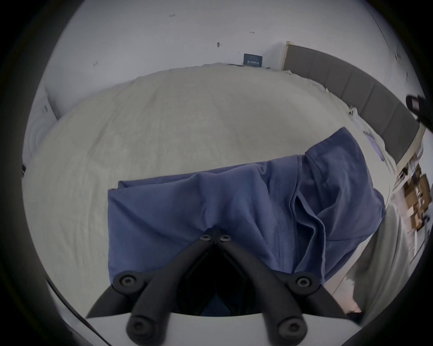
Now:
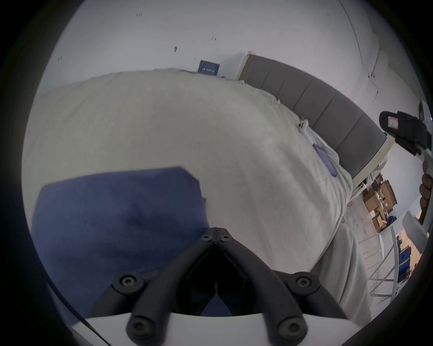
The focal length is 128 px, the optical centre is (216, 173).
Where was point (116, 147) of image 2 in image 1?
[235, 126]
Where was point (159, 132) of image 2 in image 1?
[264, 117]
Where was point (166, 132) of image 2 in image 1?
[268, 117]
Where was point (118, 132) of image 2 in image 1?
[226, 114]
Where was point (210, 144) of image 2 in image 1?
[302, 128]
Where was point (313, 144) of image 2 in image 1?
[363, 131]
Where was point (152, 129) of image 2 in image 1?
[256, 114]
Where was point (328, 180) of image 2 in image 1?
[378, 164]
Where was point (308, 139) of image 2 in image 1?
[358, 126]
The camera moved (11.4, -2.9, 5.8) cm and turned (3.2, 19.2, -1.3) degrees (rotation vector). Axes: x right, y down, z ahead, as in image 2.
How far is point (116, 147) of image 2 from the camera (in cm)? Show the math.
Match in image 1: (235, 126)
Lens distortion: too large to triangulate
Estimated depth ≈ 15.3 cm
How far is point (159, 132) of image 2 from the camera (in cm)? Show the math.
Match in image 1: (264, 117)
Lens distortion: too large to triangulate
Estimated depth ≈ 20.0 cm
